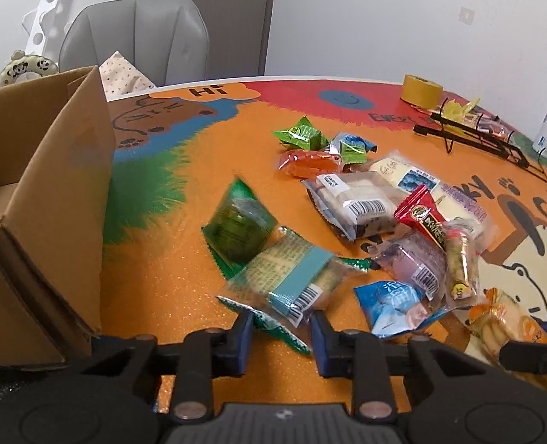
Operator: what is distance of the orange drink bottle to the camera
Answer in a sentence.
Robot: No orange drink bottle in view, so I can't say.
Operator: Give the pixel coordinates of a blue packet.
Robot: x=393, y=305
Operator: How far does the grey chair lie from the point of view of this shot? Answer in a sentence.
Robot: The distance between the lens and the grey chair is 32.4 inches.
Operator: From where this photo was taken, how far away is pixel x=273, y=300? Answer in a sentence.
Robot: The camera sees pixel x=273, y=300 at a depth of 6.2 inches.
Operator: At which pixel can you see an open cardboard box, and how far away, in inches?
Robot: x=31, y=196, 3.6 inches
Operator: From this vantage point, how far off is pixel x=207, y=350? Answer in a sentence.
Robot: Pixel x=207, y=350 has a depth from the camera of 3.5 inches.
